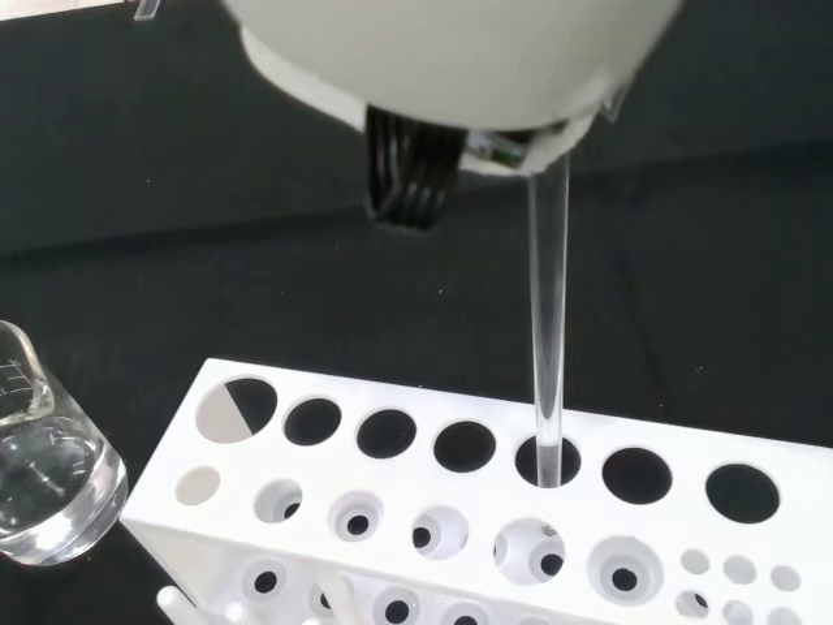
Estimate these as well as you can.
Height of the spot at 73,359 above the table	0.0 cm
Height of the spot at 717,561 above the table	9.2 cm
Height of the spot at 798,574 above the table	9.1 cm
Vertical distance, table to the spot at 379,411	8.8 cm
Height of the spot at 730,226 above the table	0.0 cm
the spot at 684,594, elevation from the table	9.0 cm
